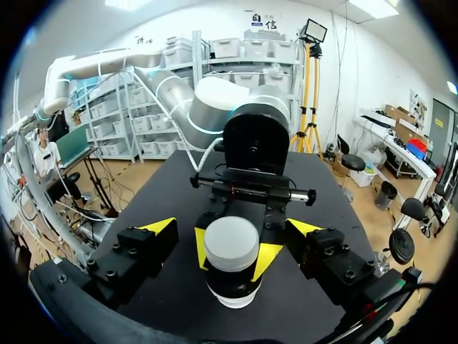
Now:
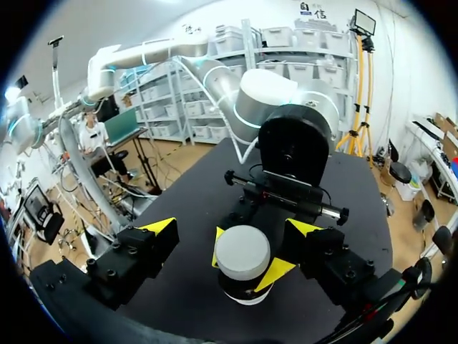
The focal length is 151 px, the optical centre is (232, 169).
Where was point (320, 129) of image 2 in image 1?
[281, 122]
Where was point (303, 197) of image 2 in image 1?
[272, 185]
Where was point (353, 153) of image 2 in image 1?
[303, 152]
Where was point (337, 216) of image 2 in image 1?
[305, 198]
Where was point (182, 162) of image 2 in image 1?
[133, 181]
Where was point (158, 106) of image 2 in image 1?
[106, 123]
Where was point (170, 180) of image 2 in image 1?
[124, 201]
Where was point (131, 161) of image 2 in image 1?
[83, 184]
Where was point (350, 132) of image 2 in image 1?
[297, 133]
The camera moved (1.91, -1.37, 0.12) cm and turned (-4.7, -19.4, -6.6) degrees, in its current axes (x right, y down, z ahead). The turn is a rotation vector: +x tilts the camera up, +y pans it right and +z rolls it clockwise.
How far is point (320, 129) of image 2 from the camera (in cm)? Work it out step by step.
In image 1: (281, 122)
Lens distortion: too large to triangulate
Depth: about 9.9 cm
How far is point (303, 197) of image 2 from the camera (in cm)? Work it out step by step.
In image 1: (272, 185)
Lens distortion: too large to triangulate
Depth: about 13.4 cm
